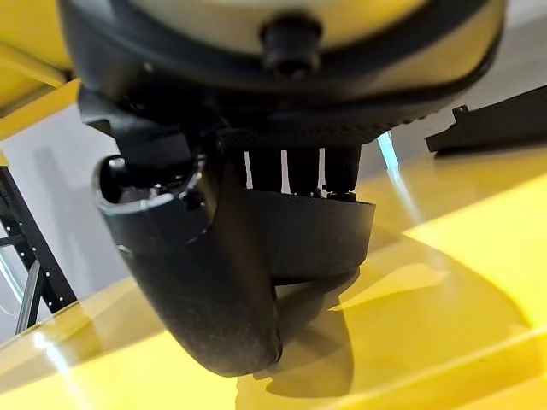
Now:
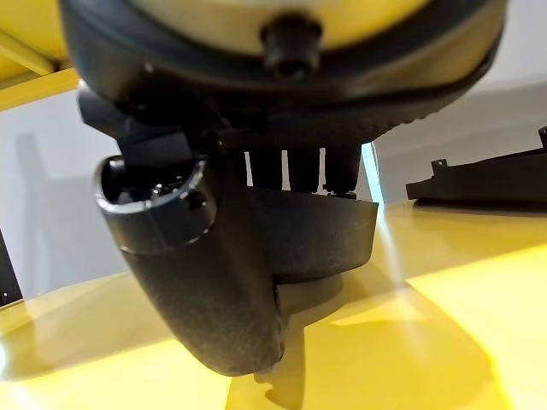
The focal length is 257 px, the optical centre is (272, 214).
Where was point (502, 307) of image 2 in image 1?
[545, 214]
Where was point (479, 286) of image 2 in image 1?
[522, 204]
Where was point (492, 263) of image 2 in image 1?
[529, 186]
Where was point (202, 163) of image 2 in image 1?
on the gripper
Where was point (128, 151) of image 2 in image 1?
on the gripper
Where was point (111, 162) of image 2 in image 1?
on the gripper
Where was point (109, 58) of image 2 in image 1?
on the gripper
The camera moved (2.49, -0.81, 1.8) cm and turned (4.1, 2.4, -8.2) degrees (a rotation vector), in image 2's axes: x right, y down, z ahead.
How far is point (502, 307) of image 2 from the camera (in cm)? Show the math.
Match in image 1: (545, 214)
Lens distortion: small
With the camera's turn undone = (545, 214) rotated by (-4.1, -2.4, 8.2) degrees = (521, 269)
Parallax in y = 269 − 307 = -38 px
Pixels from centre = 269 − 214 = 55 px
Depth = (focal length × move down − pixels from centre × move ahead) ÷ parallax = (257 × (-0.81) − 55 × 1.8) ÷ (-38) = (-208.17 − 99) ÷ (-38) = -307.17 ÷ (-38) = 8.1 cm
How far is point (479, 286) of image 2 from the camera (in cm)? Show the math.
Match in image 1: (522, 204)
Lens distortion: small
With the camera's turn undone = (522, 204) rotated by (-4.1, -2.4, 8.2) degrees = (501, 256)
Parallax in y = 256 − 286 = -30 px
Pixels from centre = 256 − 214 = 42 px
Depth = (focal length × move down − pixels from centre × move ahead) ÷ parallax = (257 × (-0.81) − 42 × 1.8) ÷ (-30) = (-208.17 − 75.6) ÷ (-30) = -283.77 ÷ (-30) = 9.5 cm
